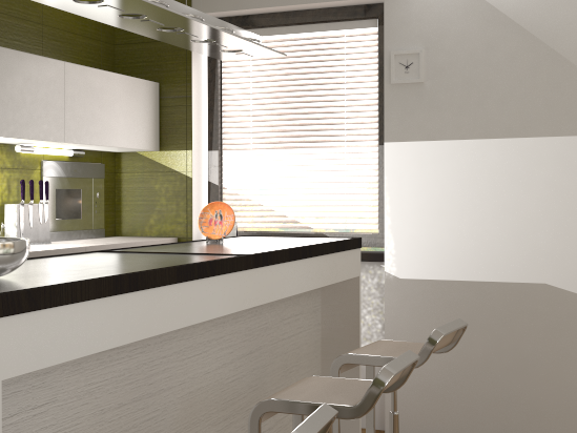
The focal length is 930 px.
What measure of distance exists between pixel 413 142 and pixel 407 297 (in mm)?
862

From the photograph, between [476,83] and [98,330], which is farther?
[476,83]

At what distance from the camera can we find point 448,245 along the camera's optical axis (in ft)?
16.9

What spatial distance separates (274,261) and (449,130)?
73.9 inches

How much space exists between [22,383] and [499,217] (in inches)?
126

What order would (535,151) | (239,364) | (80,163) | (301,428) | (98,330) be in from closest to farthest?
(301,428) → (98,330) → (239,364) → (535,151) → (80,163)

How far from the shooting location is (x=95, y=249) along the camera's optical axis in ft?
16.1

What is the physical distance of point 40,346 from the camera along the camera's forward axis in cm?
219

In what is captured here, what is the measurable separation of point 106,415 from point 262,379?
130 centimetres

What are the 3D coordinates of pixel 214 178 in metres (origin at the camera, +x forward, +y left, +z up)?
(5.91, 0.47, 0.24)

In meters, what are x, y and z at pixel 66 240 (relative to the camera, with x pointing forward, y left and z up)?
(5.44, 1.31, -0.14)

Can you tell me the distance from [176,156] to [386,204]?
1409 mm

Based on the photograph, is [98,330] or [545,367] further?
[545,367]

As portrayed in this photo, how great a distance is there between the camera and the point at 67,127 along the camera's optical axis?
16.0ft

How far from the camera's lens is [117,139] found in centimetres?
536

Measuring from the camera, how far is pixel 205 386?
139 inches

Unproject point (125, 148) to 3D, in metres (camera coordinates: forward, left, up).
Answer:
(5.52, 0.98, 0.41)

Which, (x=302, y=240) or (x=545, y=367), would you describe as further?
(x=545, y=367)

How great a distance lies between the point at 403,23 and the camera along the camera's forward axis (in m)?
5.20

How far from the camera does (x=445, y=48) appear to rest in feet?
16.8

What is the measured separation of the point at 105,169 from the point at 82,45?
80cm

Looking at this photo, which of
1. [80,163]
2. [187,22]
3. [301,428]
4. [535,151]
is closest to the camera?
[301,428]

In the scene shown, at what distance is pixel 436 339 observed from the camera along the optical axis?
11.4ft
